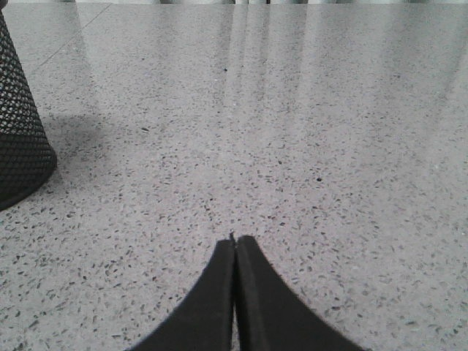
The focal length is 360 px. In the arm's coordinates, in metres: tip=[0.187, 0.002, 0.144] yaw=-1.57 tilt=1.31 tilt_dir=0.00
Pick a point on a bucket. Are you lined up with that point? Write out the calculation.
Bucket: at (18, 124)
Spot straight below the gripper: (241, 329)
Gap right in the image ≈ -0.112 m
Gap up in the image ≈ 0.092 m
Image right, in the arm's axes = (cos(yaw), sin(yaw)) = (cos(-1.57), sin(-1.57)) = (0.001, -1.000)
Image up, in the arm's axes = (-sin(yaw), cos(yaw)) = (1.000, 0.001)
Move = gap right · image right + gap up · image up = -0.112 · (0.001, -1.000) + 0.092 · (1.000, 0.001) = (0.092, 0.112) m
Goal = tip + move = (0.187, 0.002) + (0.092, 0.112) = (0.279, 0.114) m
Distance to move = √(0.092² + 0.112²) = 0.145 m
Lined up (within 0.02 m)? 0.145 ≥ 0.02, so no
